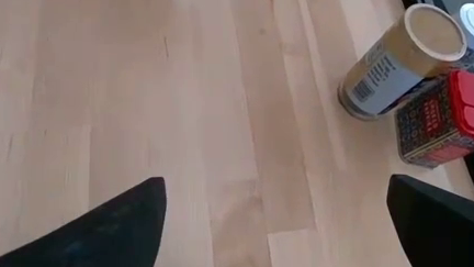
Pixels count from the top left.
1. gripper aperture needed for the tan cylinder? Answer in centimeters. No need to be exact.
about 5 centimetres
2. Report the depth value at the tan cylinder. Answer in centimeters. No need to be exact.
about 29 centimetres
